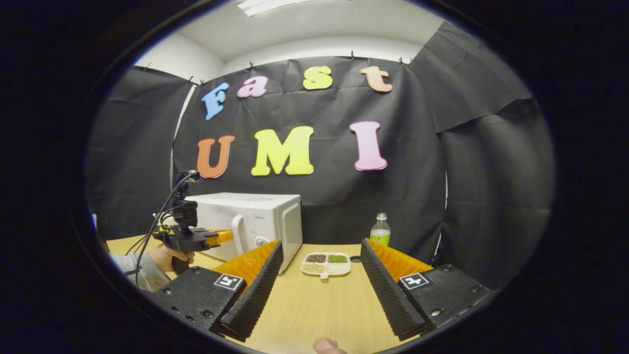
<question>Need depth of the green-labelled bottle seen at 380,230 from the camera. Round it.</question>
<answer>41 cm</answer>
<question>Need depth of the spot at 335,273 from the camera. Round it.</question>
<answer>40 cm</answer>
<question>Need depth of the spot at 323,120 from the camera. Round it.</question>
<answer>79 cm</answer>
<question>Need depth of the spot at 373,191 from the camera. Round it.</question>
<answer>71 cm</answer>
